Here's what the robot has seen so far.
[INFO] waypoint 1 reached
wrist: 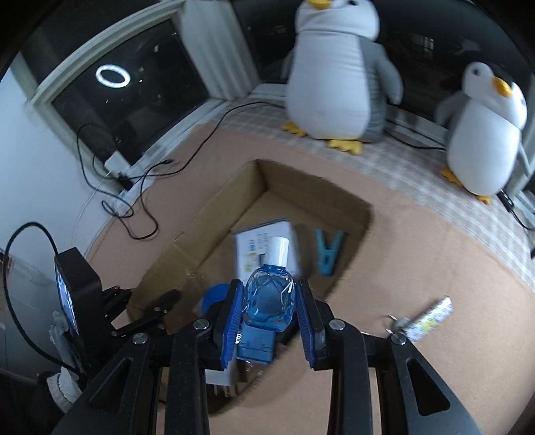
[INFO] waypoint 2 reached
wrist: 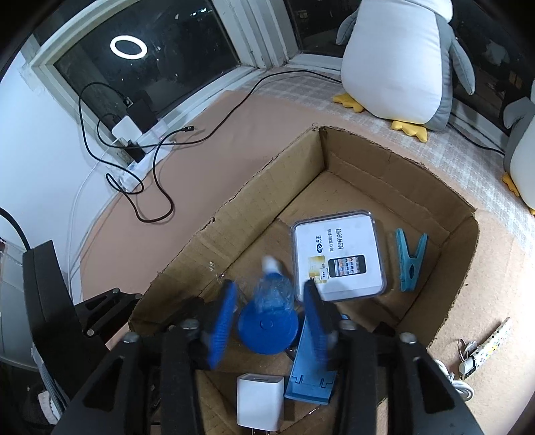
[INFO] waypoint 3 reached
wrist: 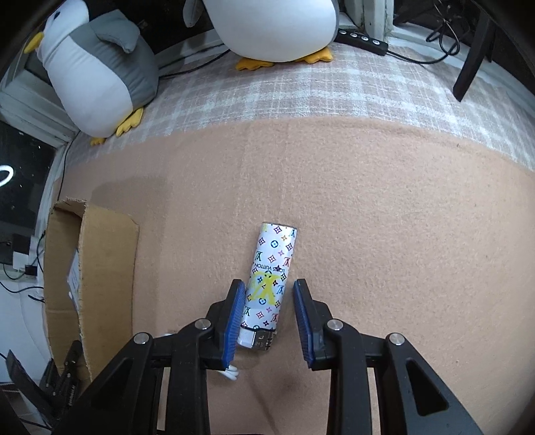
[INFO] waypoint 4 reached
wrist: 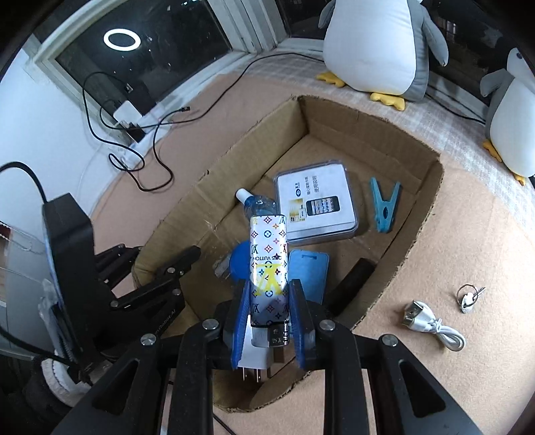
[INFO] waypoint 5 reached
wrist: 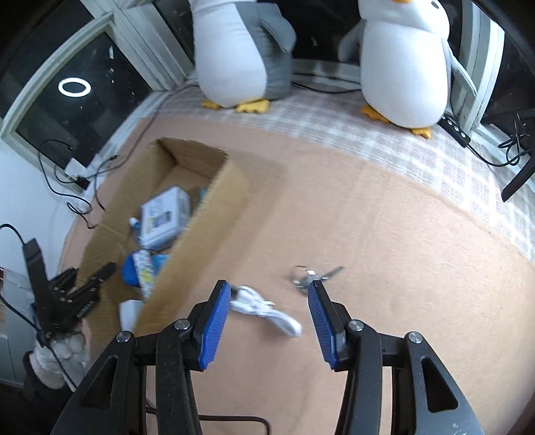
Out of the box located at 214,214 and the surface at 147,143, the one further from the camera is the surface at 147,143.
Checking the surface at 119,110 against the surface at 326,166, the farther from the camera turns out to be the surface at 119,110.
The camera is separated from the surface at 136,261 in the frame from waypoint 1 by 12.4 inches.
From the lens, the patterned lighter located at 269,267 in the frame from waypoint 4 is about 4.6 inches away.
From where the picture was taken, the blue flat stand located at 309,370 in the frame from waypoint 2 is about 5.3 inches away.
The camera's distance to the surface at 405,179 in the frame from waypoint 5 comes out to 7.4 inches.
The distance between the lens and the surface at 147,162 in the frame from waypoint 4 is 13.3 inches.
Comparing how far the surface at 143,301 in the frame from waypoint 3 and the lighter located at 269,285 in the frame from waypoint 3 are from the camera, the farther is the surface at 143,301 in the frame from waypoint 3.
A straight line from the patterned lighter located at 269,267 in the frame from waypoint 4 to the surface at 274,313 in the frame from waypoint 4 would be 1.1 inches long.
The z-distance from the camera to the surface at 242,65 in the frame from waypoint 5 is 9.1 inches.
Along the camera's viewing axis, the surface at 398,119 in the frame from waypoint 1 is 11.8 inches out.
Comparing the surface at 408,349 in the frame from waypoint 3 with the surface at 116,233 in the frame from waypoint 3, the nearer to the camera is the surface at 408,349 in the frame from waypoint 3.
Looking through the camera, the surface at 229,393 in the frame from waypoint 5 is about 6.4 inches away.
